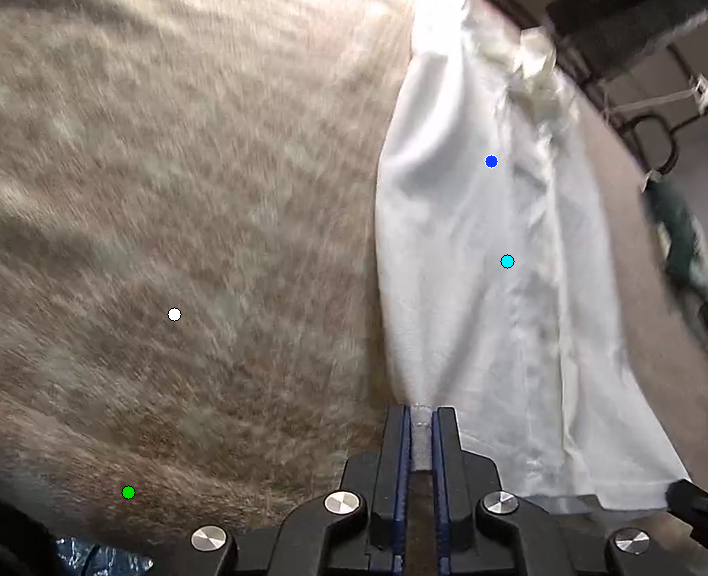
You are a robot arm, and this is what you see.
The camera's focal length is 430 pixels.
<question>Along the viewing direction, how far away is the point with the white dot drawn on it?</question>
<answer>~13.2 centimetres.</answer>
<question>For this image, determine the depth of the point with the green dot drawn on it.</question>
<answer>~10.2 centimetres.</answer>
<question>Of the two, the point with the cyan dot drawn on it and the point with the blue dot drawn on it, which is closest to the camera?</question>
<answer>The point with the cyan dot drawn on it.</answer>
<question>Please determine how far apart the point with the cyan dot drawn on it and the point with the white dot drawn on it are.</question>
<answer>~17.4 centimetres.</answer>
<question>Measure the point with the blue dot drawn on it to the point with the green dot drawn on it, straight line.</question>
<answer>~26.5 centimetres.</answer>
